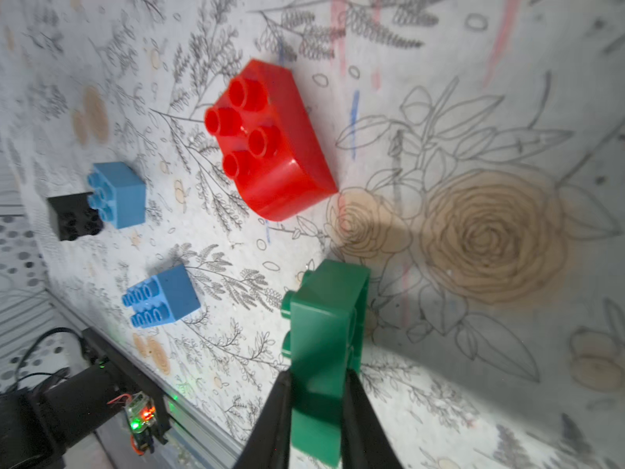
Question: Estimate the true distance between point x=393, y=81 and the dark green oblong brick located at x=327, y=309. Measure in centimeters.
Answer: 6.8 centimeters

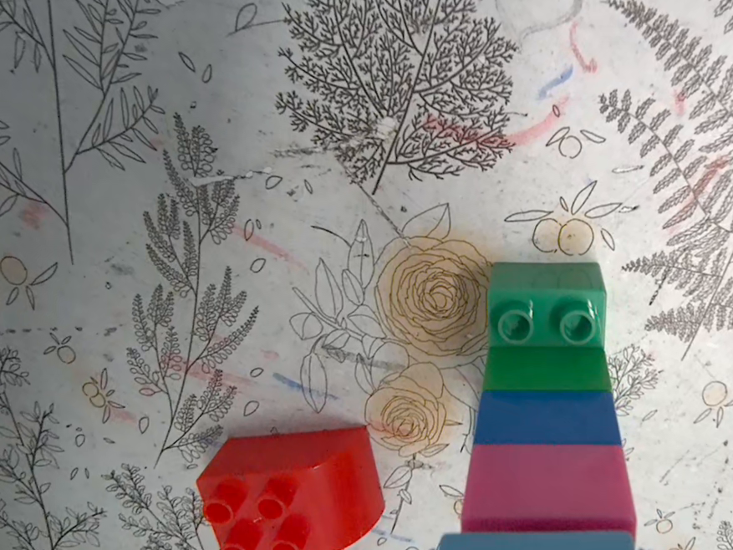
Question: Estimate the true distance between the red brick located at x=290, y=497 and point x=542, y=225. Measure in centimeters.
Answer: 10.7 centimeters

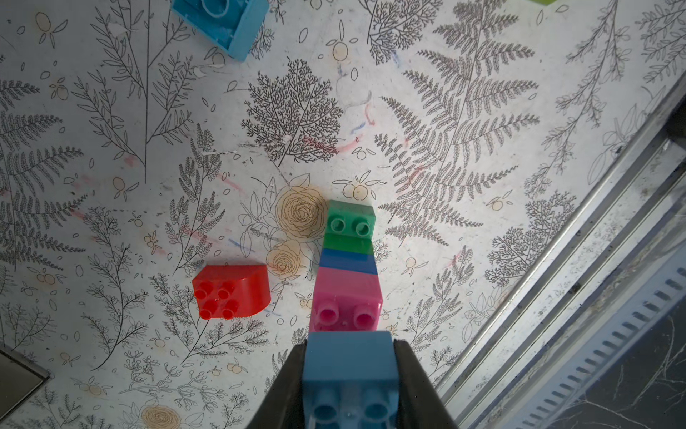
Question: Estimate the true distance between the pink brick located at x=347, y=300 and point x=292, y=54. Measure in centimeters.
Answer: 13.3 centimeters

